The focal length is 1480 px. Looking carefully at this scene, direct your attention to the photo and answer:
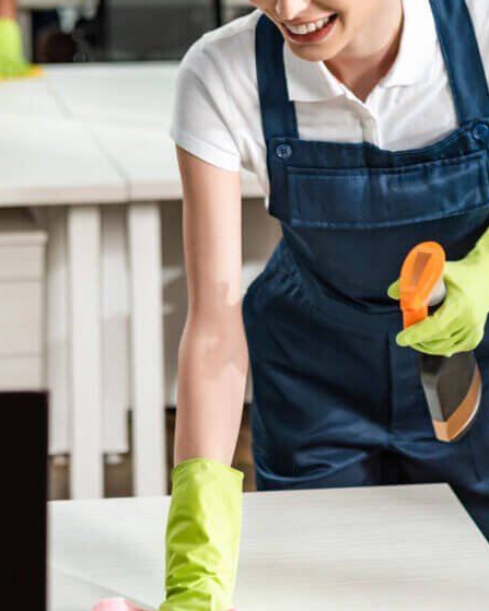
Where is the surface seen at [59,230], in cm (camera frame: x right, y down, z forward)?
(-35, -14, 283)

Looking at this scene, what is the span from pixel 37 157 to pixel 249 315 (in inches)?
43.5

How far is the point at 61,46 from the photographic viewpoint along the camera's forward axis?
16.7 ft

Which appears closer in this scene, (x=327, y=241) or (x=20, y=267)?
(x=327, y=241)

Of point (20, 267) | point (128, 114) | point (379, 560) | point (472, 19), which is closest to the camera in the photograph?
point (379, 560)

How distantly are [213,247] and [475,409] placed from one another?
0.33 meters

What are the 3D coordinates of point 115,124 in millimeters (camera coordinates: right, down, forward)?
(-269, -378, 3061)

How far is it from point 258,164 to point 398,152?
0.15 metres

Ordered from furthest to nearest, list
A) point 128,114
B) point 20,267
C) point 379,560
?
point 128,114 → point 20,267 → point 379,560

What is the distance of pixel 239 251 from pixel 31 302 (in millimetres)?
1323

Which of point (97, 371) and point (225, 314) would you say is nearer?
point (225, 314)

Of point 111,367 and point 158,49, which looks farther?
point 158,49

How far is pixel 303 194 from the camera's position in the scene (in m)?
1.57

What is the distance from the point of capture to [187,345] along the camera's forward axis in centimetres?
140

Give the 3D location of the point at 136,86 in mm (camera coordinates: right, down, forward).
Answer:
(-258, -522, 3503)

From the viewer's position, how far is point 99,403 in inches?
106

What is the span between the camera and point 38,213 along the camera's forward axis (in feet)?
9.37

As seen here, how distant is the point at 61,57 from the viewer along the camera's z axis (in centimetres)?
507

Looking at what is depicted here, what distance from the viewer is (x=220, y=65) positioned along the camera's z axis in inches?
59.4

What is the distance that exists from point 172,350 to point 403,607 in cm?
198

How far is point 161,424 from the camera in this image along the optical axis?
268 centimetres

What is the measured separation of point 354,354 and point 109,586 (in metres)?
0.48

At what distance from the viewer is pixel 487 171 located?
1583 mm
